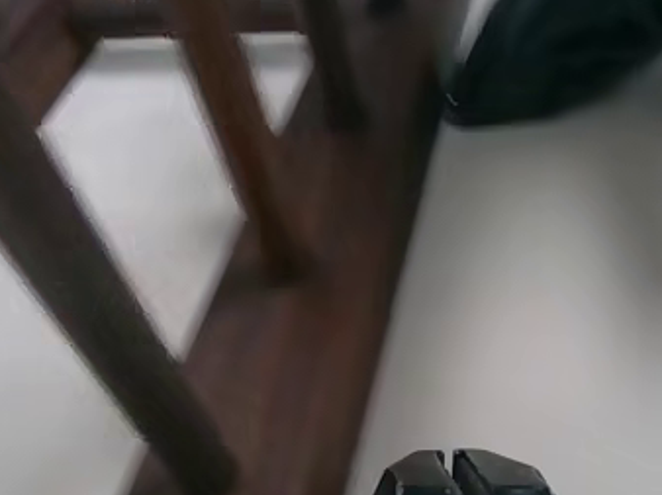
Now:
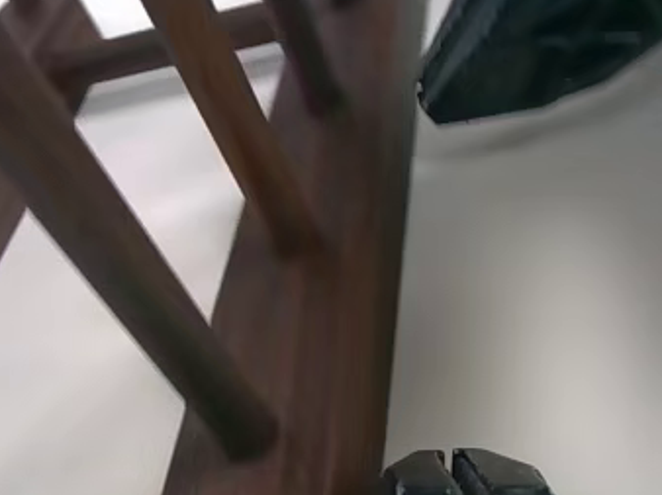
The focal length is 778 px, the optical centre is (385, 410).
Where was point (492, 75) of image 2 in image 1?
moved
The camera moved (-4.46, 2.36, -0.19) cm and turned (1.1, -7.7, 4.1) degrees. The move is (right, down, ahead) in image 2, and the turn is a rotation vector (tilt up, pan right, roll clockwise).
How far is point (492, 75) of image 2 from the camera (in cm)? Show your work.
Same point in image 1: it moved, so can't triangulate
Depth by eye ≈ 13.4 cm
